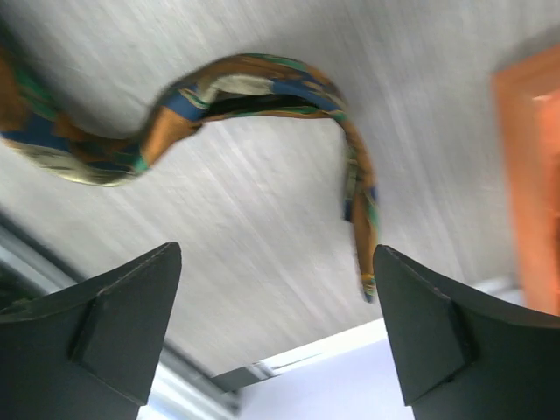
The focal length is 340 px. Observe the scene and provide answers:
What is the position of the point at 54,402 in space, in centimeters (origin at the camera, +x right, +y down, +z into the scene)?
(-4.8, 4.1, 7.2)

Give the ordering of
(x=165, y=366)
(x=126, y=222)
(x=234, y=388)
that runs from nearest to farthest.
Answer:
(x=126, y=222) < (x=165, y=366) < (x=234, y=388)

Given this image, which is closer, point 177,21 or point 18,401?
point 18,401

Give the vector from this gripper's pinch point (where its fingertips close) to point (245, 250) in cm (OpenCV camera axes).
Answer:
(-2.8, 1.7, 14.1)

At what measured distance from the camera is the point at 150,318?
0.12m

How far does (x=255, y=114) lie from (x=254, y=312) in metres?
0.21

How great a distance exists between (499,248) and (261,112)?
0.25 meters

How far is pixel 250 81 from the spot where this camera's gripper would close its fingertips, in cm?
8.0

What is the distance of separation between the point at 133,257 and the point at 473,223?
287 mm

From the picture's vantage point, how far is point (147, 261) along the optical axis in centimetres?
11.7

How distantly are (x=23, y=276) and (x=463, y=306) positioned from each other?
1.113 ft

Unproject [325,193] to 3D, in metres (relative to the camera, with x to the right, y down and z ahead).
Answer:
(0.034, -0.012, 0.260)

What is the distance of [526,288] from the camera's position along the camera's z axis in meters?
0.31

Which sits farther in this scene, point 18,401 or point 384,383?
point 384,383

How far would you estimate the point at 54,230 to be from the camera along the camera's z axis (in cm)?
27.1

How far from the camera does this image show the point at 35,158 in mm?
173

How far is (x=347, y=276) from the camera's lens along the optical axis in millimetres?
312

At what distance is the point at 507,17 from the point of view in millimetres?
196

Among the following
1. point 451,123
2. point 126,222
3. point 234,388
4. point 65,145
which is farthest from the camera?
point 234,388

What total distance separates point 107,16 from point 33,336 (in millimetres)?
189

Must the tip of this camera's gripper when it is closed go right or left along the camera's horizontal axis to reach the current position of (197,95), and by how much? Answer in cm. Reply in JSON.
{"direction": "left", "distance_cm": 3.6}

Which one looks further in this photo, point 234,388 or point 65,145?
point 234,388

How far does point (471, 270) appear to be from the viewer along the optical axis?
0.31 metres

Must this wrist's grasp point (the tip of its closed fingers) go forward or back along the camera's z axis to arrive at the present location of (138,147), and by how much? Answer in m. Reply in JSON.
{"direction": "forward", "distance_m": 0.042}

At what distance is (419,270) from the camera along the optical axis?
110mm

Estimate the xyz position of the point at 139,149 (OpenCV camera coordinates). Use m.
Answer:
(-0.077, -0.033, 0.186)

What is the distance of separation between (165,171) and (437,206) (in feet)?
0.69
